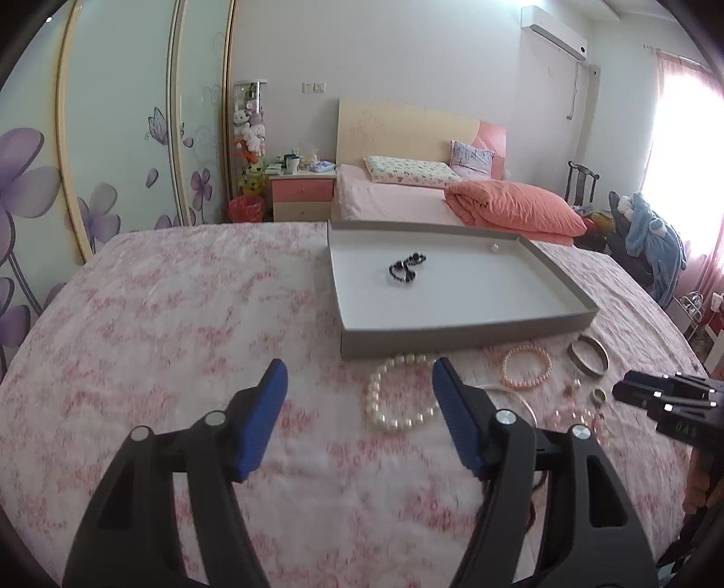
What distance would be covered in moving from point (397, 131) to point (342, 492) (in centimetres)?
224.8

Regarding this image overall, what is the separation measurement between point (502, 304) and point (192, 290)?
1.185 feet

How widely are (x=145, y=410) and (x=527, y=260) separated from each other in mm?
521

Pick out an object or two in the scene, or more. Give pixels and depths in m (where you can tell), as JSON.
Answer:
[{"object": "pink bead bracelet", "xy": [526, 365]}, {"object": "flowered sliding wardrobe", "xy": [113, 158]}, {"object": "black bead bracelet", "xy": [406, 269]}, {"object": "white pearl bracelet", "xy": [398, 398]}, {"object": "nightstand", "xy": [301, 195], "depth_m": 1.830}, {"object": "silver bangle", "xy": [588, 354]}]

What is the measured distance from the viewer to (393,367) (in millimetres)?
221

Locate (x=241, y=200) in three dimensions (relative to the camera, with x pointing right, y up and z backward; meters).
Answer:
(-0.871, 0.692, -1.810)

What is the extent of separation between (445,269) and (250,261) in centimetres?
24.8

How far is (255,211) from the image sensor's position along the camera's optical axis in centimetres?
177.0

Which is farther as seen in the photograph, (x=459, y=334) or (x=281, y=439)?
(x=459, y=334)

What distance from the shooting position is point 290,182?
1763mm

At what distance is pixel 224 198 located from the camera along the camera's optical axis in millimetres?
1912

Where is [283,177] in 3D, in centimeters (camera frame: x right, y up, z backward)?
(-53.0, 80.5, -173.3)

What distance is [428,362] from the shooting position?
0.222 meters

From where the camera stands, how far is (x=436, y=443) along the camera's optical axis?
0.168 m

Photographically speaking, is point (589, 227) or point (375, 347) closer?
point (375, 347)

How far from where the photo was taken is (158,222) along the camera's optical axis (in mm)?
1042

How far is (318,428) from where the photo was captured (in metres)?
0.172

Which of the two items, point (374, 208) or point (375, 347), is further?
point (374, 208)
